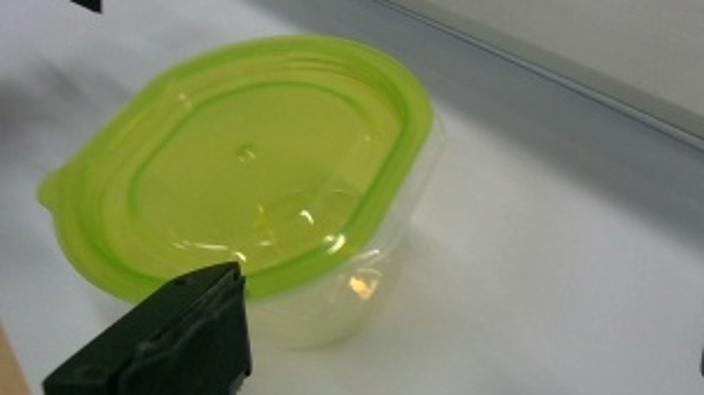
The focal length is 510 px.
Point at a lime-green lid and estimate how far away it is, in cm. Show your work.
Position in the image: (244, 167)
Edge pixels: (70, 259), (420, 84)
Apparent span = √((420 − 70)² + (259 − 84)²) = 391 px
Physical span ≈ 10.9 cm
Depth = focal length × physical span / apparent span = 510 × 10.9 / 391 = 14.2 cm
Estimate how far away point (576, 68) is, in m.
0.220
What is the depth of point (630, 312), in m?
0.168
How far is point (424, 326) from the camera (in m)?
0.175
